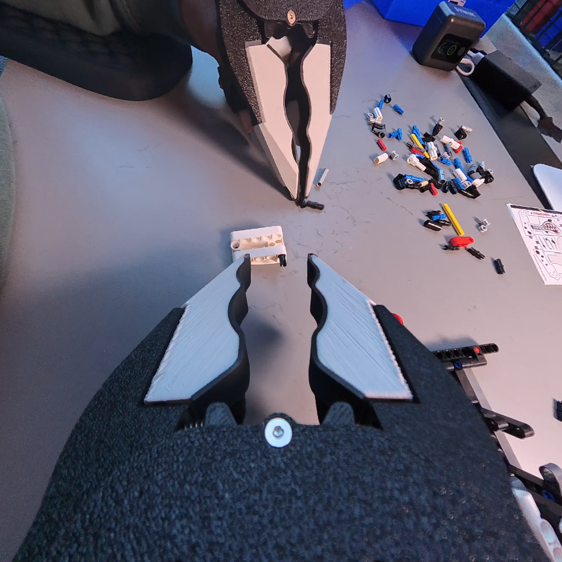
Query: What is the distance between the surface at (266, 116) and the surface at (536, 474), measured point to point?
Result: Approx. 32.1 centimetres
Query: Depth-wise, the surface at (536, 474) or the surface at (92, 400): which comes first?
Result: The surface at (92, 400)
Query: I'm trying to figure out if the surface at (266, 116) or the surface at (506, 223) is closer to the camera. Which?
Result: The surface at (266, 116)
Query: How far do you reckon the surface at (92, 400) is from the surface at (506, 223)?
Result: Approx. 39.5 centimetres
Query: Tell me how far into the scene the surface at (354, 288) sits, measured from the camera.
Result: Approx. 10.5 centimetres
